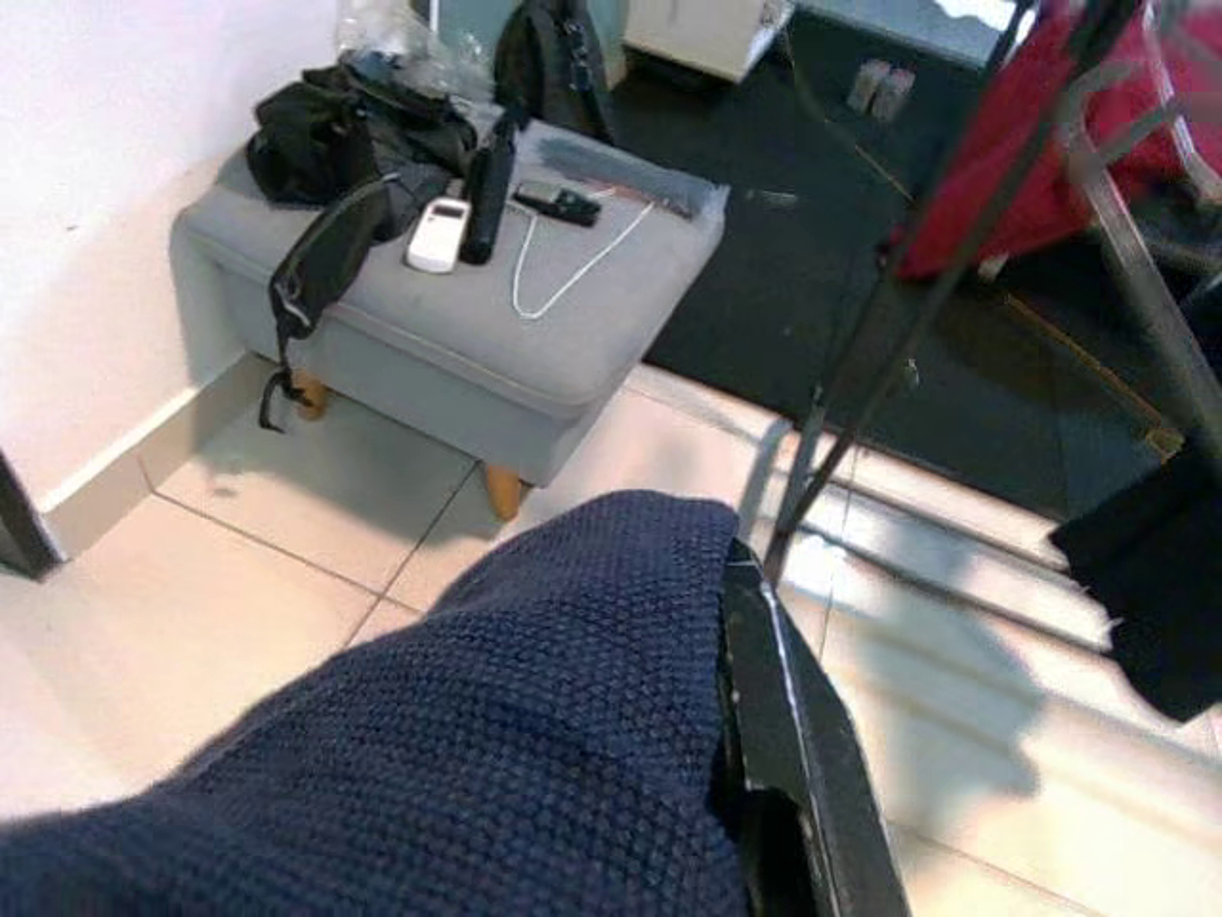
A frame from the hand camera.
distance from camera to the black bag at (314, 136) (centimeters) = 87
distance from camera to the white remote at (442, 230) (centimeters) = 92
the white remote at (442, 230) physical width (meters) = 0.06
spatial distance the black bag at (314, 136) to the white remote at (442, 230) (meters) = 0.17
